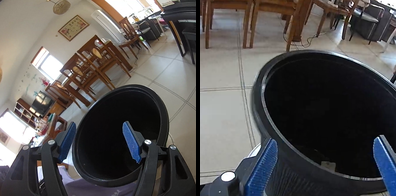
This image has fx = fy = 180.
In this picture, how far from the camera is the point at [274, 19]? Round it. 2.3 metres
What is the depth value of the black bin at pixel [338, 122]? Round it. 0.4 metres
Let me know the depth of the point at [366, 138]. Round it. 0.3 metres
